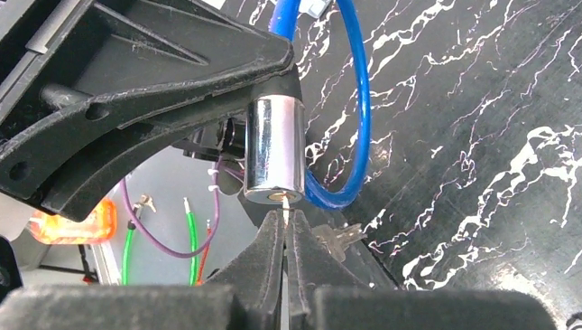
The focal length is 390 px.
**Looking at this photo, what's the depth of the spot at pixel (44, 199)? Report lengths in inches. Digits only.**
6.5

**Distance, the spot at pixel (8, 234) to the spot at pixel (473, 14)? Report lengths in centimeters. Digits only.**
44.7

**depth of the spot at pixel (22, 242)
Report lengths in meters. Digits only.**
2.151

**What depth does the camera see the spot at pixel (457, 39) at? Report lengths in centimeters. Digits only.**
42.5

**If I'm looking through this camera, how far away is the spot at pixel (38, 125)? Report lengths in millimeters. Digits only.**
132

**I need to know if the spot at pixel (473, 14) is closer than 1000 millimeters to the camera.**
yes

